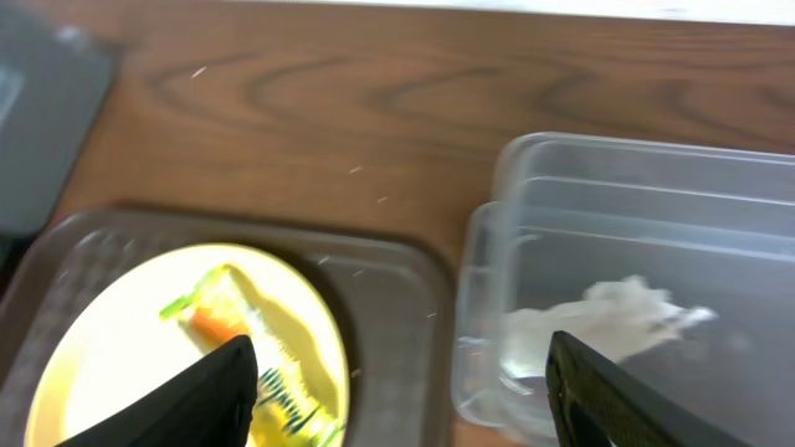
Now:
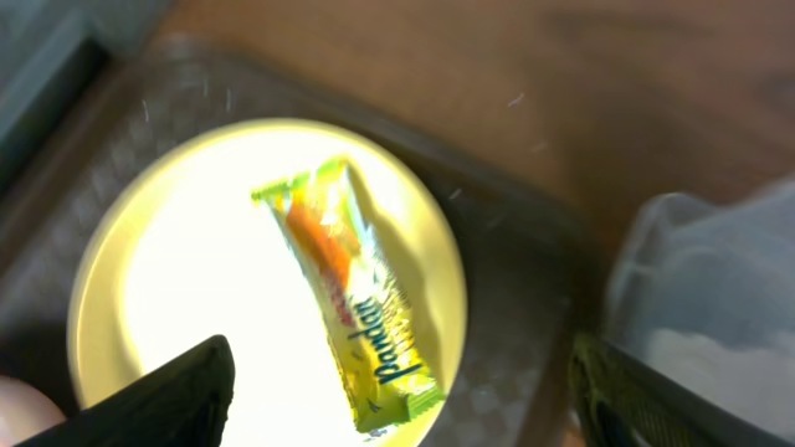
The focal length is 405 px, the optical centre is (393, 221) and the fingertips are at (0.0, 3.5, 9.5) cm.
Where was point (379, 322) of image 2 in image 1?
[281, 385]
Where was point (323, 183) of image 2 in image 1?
[212, 287]
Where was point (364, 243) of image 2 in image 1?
[254, 325]
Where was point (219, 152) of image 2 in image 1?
[126, 286]
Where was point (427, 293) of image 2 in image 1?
[316, 348]
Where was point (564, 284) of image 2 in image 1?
[426, 302]
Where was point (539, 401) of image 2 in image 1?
[434, 407]
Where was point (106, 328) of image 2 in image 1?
out of view
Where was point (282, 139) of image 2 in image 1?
[175, 262]
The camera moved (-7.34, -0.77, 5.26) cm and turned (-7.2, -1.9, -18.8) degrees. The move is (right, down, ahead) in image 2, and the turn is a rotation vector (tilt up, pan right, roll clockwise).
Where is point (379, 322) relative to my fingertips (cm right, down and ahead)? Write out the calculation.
In image 1: (281, 385)
Lens distortion: small
Without the rotation = (281, 385) rotated by (7.2, 1.9, 18.8) degrees = (262, 288)
Parallax in x = 262 - 379 = -117 px
Pixels from centre = 262 - 393 = -131 px
Depth = (focal length * move right - pixels from centre * move ahead) / parallax = (405 * (-7.34) - (-131) * 5.26) / (-117) = (-2972.7 - (-689.06)) / (-117) = -2283.64 / (-117) = 19.5 cm
Right of the camera = (x - centre x) * depth / focal length = (379 - 393) * 19.5 / 405 = -0.7 cm
Down from the camera = (y - centre y) * depth / focal length = (322 - 221) * 19.5 / 405 = 4.9 cm
From the fingertips = (right, down, depth) - fingertips = (-0.7, 4.9, 19.5) - (0.0, 3.5, 9.5) = (-0.7, 1.4, 10.0) cm
Would the fingertips close on that exact spot? no
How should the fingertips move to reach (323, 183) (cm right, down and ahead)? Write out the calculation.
In image 1: (212, 287)
Lens distortion: small
Without the rotation = (212, 287) rotated by (7.2, 1.9, 18.8) degrees = (225, 178)
Parallax in x = 225 - 323 = -98 px
Pixels from centre = 225 - 393 = -168 px
Depth = (focal length * move right - pixels from centre * move ahead) / parallax = (405 * (-7.34) - (-168) * 5.26) / (-98) = (-2972.7 - (-883.68)) / (-98) = -2089.02 / (-98) = 21.3 cm
Right of the camera = (x - centre x) * depth / focal length = (323 - 393) * 21.3 / 405 = -3.7 cm
Down from the camera = (y - centre y) * depth / focal length = (183 - 221) * 21.3 / 405 = -2.0 cm
From the fingertips = (right, down, depth) - fingertips = (-3.7, -2.0, 21.3) - (0.0, 3.5, 9.5) = (-3.7, -5.5, 11.8) cm
Would the fingertips close on that exact spot? no
